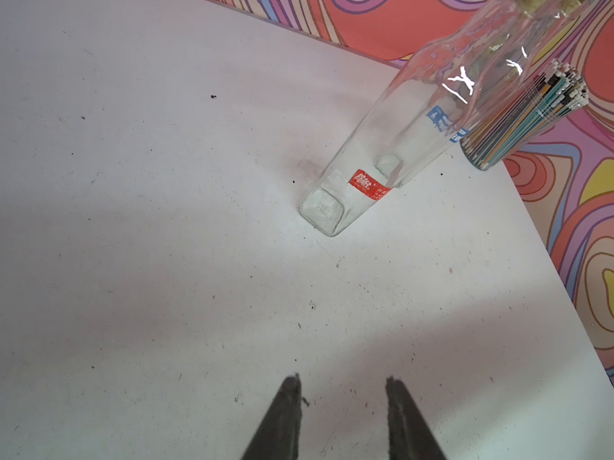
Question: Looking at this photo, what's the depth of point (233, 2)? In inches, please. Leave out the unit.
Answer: 17.7

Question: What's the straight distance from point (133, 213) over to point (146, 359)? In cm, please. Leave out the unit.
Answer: 10.9

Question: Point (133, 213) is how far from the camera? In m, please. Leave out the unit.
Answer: 0.266

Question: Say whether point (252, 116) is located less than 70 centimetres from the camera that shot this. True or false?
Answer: true

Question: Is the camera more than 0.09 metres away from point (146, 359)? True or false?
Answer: true

